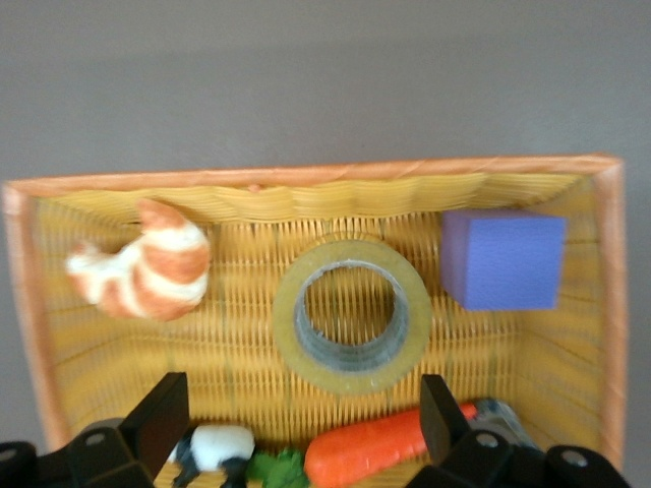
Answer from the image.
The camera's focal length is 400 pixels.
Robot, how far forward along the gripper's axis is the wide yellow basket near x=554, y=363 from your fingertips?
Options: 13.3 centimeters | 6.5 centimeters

13.3 centimeters

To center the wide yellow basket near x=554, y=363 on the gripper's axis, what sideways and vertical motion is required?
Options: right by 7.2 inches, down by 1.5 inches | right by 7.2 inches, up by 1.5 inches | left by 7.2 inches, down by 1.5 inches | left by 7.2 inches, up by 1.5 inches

right by 7.2 inches, down by 1.5 inches

